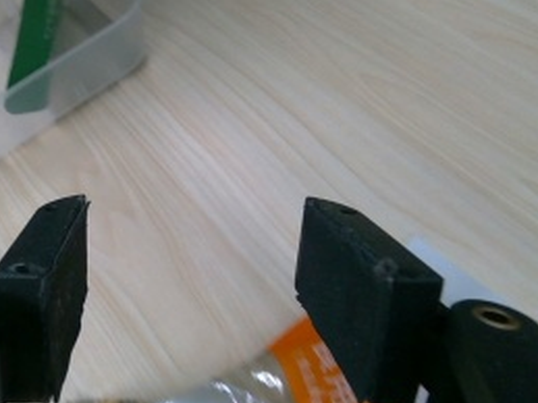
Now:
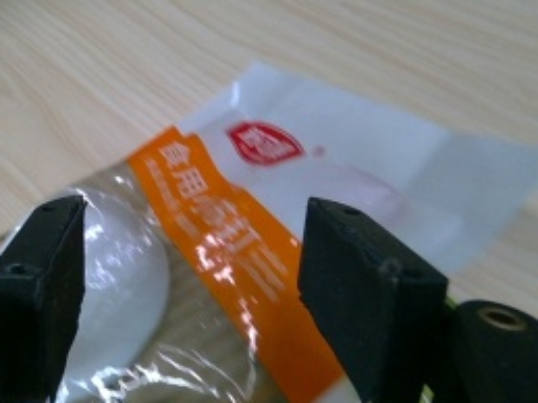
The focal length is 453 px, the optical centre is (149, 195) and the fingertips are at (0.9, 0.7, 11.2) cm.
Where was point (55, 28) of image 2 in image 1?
[186, 145]
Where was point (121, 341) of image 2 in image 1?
out of view
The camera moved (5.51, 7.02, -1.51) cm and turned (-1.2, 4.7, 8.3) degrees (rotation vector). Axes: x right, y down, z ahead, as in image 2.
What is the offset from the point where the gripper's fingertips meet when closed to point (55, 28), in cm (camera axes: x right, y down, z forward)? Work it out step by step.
Same point in image 1: (186, 145)
Lens distortion: small
With the camera's turn undone = (186, 145) rotated by (1.2, -4.7, -8.3) degrees = (141, 133)
Shift in y = 133 - 28 = 105 px
Pixels from centre = 133 - 195 = -62 px
Depth = (focal length · move down - pixels from centre · move ahead) / shift = (453 · 7.02 - (-62) · (-1.51)) / 105 = (3180.06 - 93.62) / 105 = 3086.44 / 105 = 29.4 cm
Right of the camera = (x - centre x) · depth / focal length = (55 - 149) · 29.4 / 453 = -6.1 cm
Down from the camera = (y - centre y) · depth / focal length = (28 - 195) · 29.4 / 453 = -10.8 cm
Offset = (right, down, depth) - fingertips = (-6.1, -10.8, 29.4) - (0.9, 0.7, 11.2) = (-7.0, -11.5, 18.2) cm
Is that point where the fingertips would close? no
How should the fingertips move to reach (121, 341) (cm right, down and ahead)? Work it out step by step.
Same point in image 1: out of view, so can't triangulate
Depth by eye ≈ 15.6 cm
Right of the camera = (x - centre x) · depth / focal length = (121 - 149) · 15.6 / 453 = -1.0 cm
Down from the camera = (y - centre y) · depth / focal length = (341 - 195) · 15.6 / 453 = 5.0 cm
Offset = (right, down, depth) - fingertips = (-1.0, 5.0, 15.6) - (0.9, 0.7, 11.2) = (-1.9, 4.3, 4.4) cm
Is that point where the fingertips would close? no
